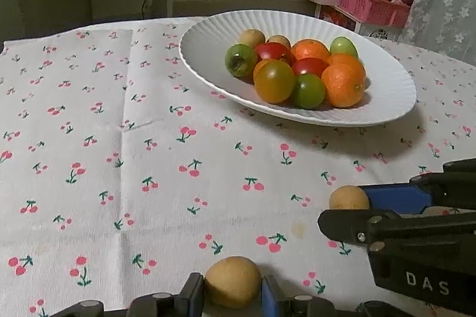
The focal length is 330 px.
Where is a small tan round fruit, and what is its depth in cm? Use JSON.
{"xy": [233, 280], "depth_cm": 14.5}
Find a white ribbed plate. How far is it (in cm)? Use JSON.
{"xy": [391, 96], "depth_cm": 24.7}
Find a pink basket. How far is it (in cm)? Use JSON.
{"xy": [368, 10], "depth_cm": 95.4}
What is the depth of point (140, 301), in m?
0.100
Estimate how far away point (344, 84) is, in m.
0.228
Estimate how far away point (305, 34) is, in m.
0.319
